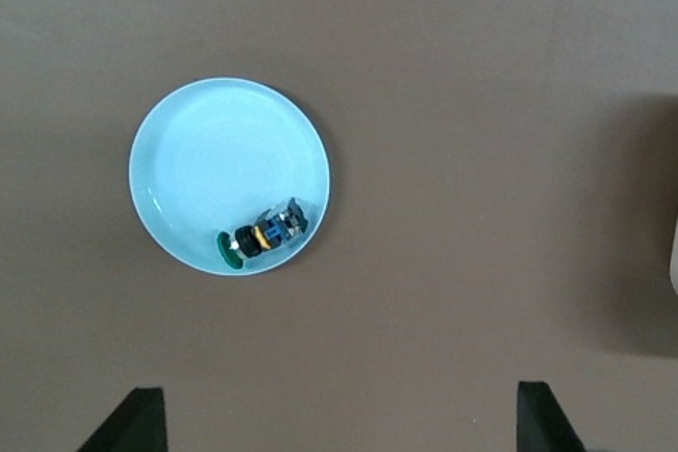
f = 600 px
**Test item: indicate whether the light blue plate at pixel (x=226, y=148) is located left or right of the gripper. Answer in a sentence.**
Horizontally, the light blue plate at pixel (x=226, y=148) is offset from the gripper to the left.

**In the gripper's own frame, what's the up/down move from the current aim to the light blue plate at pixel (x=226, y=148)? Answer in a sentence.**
Viewed through the wrist-mounted camera, the light blue plate at pixel (x=226, y=148) is displaced vertically from the gripper's boresight by 1.9 inches up.

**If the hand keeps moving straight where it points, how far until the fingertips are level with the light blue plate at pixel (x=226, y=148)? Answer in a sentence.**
In the pointing direction, the distance still to close between the jaws and the light blue plate at pixel (x=226, y=148) is 15.7 inches.

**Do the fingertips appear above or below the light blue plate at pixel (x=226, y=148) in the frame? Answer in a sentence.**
In the frame, the fingertips are below the light blue plate at pixel (x=226, y=148).

